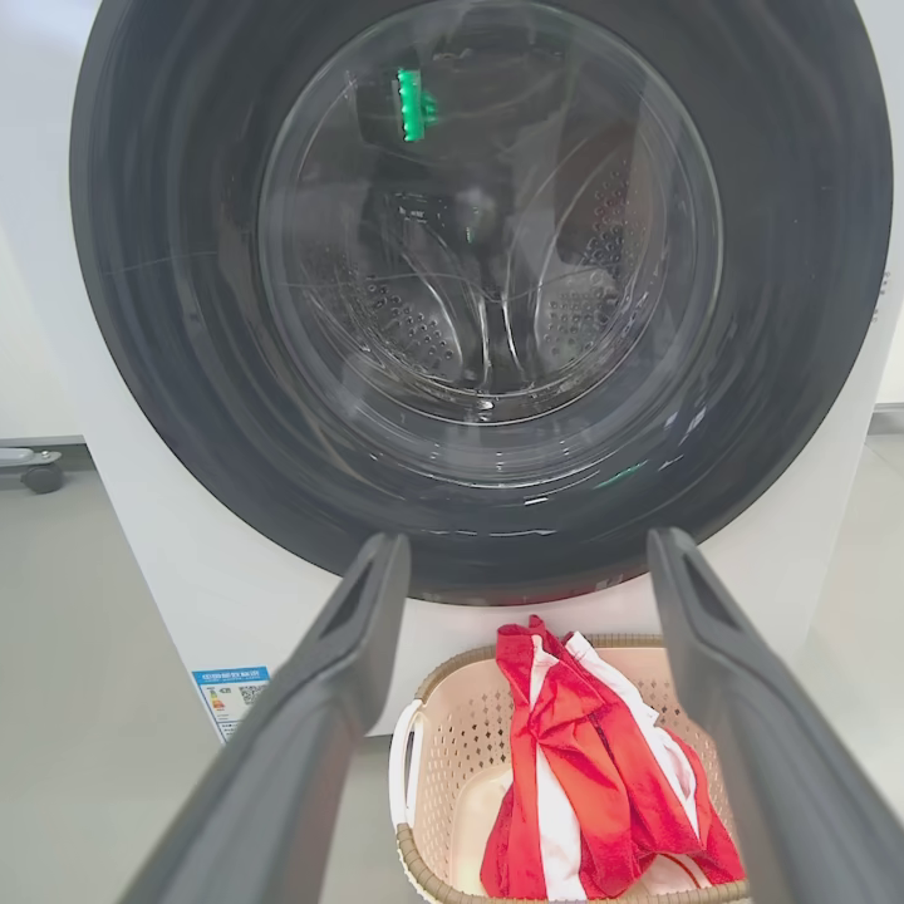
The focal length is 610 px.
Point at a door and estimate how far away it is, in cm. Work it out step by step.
Location: (142, 314)
Edge pixels: (91, 302), (873, 302)
Size in the image = 873 − 91 = 782 px
Physical size ≈ 47.5 cm
Depth = focal length × physical size / size in the image = 610 × 47.5 / 782 = 37.1 cm
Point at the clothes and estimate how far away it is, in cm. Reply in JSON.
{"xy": [581, 780], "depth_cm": 40.4}
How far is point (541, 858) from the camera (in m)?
0.371
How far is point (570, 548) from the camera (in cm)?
45.5
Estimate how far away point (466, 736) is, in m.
0.517
